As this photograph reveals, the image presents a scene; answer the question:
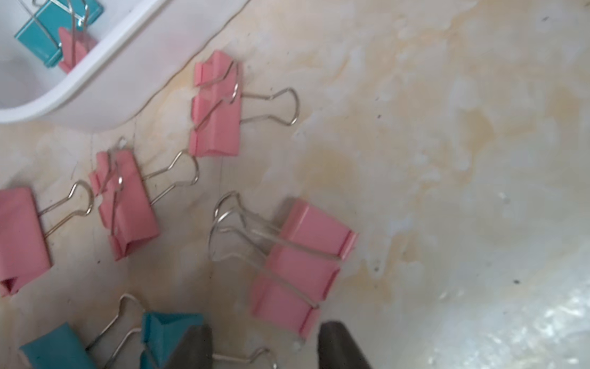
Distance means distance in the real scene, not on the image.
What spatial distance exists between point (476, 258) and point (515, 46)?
9.5 centimetres

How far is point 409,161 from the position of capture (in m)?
0.178

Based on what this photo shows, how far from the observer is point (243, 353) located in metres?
0.180

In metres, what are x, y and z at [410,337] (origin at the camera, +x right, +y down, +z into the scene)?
(0.049, 0.061, 0.170)

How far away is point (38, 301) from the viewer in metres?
0.201

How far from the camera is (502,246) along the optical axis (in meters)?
0.169

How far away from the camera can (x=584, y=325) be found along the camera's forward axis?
161mm

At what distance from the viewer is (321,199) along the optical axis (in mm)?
182

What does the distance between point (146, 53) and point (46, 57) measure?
0.101m

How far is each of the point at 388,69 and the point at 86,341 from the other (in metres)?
0.210

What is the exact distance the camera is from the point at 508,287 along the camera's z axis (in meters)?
0.167

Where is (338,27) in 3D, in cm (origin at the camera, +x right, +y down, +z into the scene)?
(2.3, -8.0, 19.1)

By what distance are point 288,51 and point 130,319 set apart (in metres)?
0.159

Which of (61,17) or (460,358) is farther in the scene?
(61,17)

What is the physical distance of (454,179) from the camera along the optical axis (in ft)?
0.571

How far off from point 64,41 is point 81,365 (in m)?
0.169

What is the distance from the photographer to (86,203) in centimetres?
20.4

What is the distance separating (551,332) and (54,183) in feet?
0.856

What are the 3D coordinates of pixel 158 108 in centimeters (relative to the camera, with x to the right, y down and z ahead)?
(-8.2, -4.2, 20.3)

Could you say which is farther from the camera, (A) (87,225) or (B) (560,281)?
(A) (87,225)

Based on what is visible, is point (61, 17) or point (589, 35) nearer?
point (589, 35)
